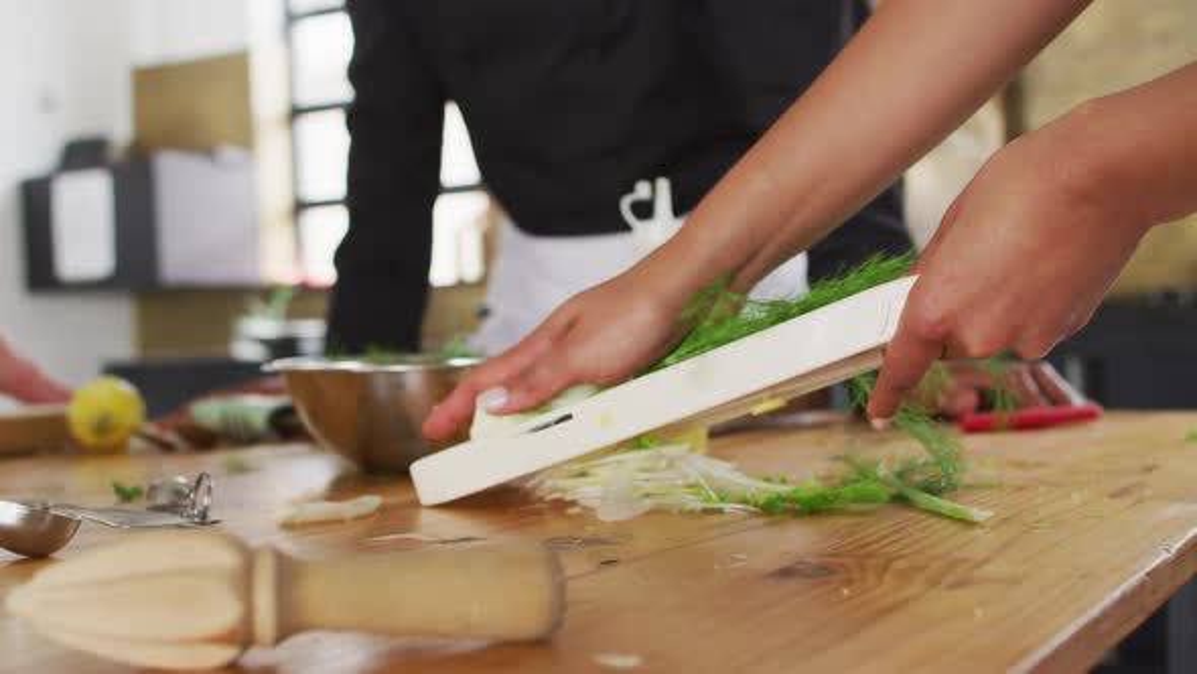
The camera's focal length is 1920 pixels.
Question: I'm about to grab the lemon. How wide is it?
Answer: approx. 0.07 m

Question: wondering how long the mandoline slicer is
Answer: approx. 0.32 m

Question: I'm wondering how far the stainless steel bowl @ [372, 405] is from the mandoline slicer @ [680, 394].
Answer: approx. 0.37 m

